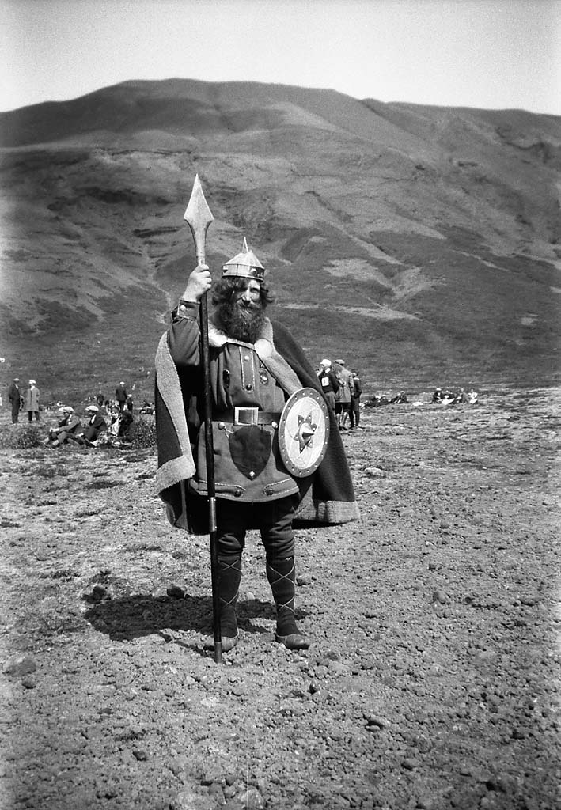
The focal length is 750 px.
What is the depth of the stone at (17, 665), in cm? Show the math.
Opposite edges: (2, 668), (36, 664)
Physical size: about 20.2 cm
Apparent size = sqrt((36 - 2)^2 + (668 - 664)^2) = 34 px
Distance from the camera = focal length * physical size / apparent size = 750 * 20.2 / 34 = 445.6 cm
